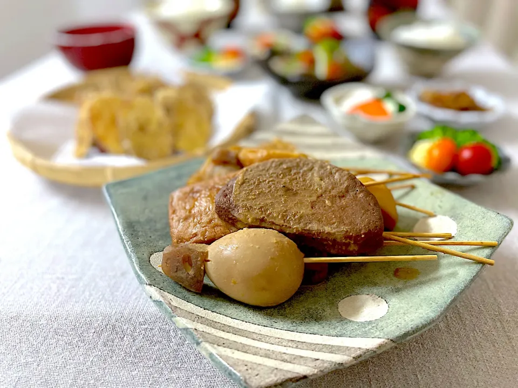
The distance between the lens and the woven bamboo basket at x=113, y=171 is 476mm.
